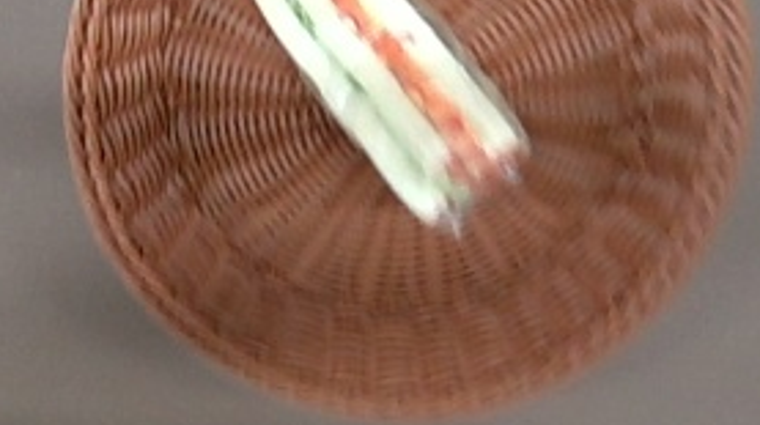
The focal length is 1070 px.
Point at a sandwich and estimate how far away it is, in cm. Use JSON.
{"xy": [388, 94], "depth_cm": 40.9}
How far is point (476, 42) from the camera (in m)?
0.48
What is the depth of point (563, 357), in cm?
50.1
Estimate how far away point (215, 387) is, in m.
0.56
